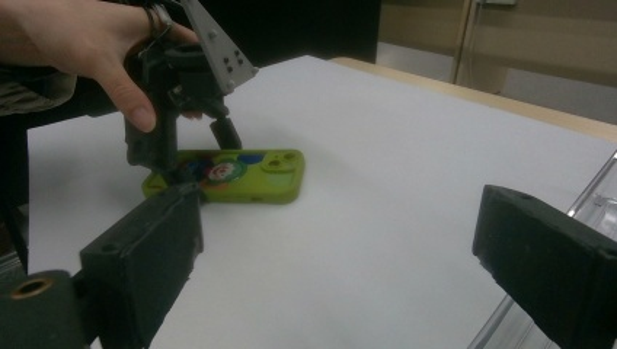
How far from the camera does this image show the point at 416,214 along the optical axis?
260mm

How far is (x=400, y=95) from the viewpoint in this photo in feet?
1.521

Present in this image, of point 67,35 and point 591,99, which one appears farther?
point 591,99

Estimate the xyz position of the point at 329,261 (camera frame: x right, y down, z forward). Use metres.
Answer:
(0.016, 0.061, 0.227)

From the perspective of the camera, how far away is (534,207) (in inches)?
3.05

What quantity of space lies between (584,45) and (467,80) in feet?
1.626

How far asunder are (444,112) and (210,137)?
0.300 meters

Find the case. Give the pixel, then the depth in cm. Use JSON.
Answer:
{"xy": [240, 178], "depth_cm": 29.8}

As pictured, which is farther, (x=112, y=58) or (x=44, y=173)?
(x=44, y=173)

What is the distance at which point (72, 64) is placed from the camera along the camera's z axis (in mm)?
223

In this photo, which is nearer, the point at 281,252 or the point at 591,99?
the point at 281,252

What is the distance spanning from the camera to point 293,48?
1220mm

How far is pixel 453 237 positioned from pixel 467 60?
1.700 m

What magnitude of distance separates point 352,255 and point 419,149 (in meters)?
0.166

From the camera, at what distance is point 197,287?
0.216 metres

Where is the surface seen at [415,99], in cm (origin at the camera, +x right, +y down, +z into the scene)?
(15.3, -10.9, 44.8)

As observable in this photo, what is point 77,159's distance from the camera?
0.366m

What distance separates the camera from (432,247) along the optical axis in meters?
0.231
